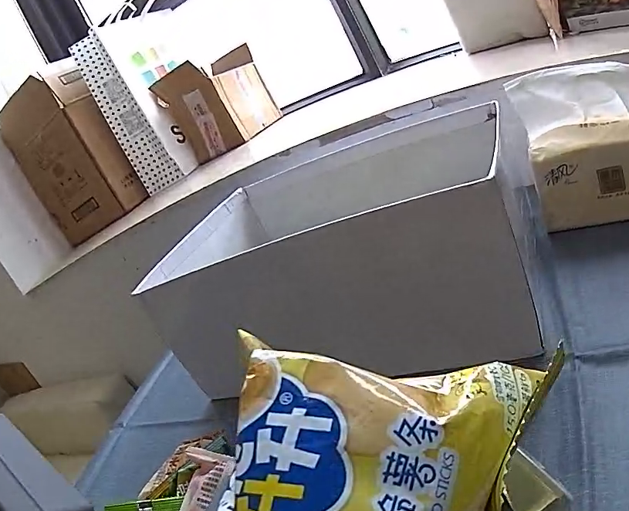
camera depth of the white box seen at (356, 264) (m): 0.280
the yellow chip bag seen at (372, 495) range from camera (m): 0.078
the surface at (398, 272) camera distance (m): 0.273
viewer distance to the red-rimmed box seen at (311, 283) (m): Not in the image
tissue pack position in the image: (607, 171)
